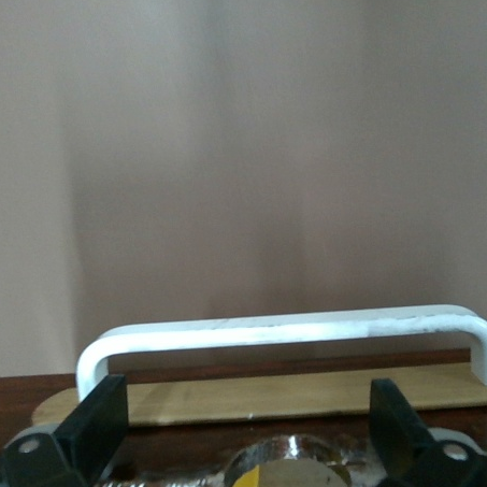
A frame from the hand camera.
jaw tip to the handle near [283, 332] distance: 1.2 in
